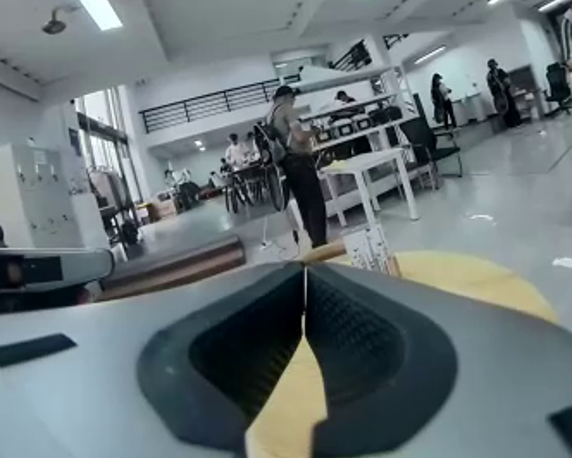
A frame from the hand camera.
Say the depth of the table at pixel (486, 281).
44.3 cm.
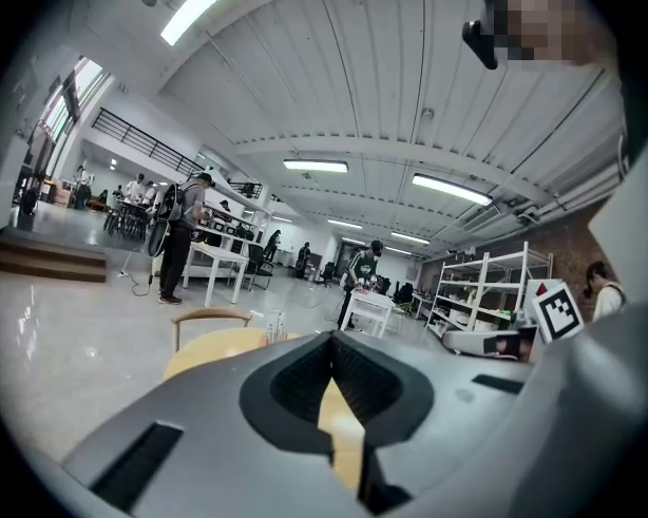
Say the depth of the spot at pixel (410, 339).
294.5 cm.
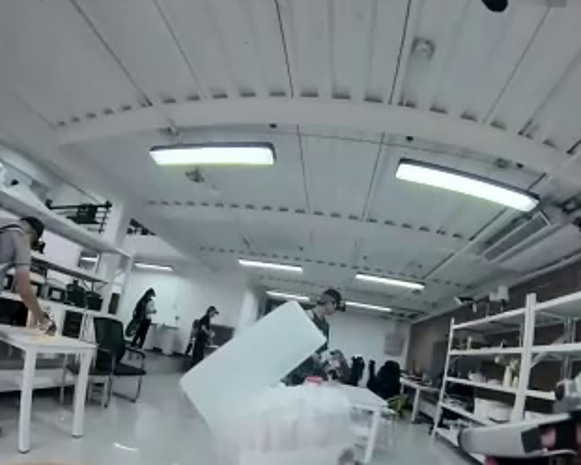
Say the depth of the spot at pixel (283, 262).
516.2 cm.
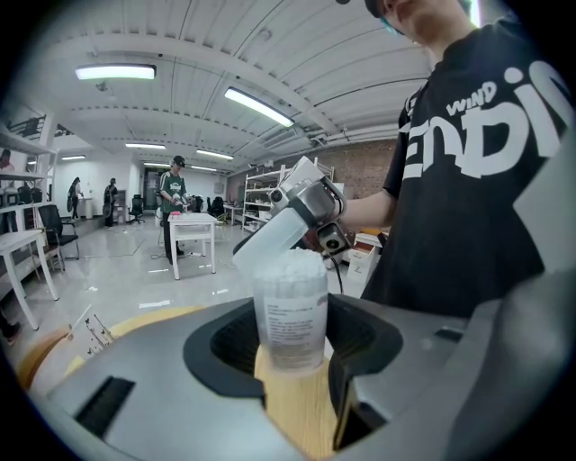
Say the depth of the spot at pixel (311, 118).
202.7 cm.
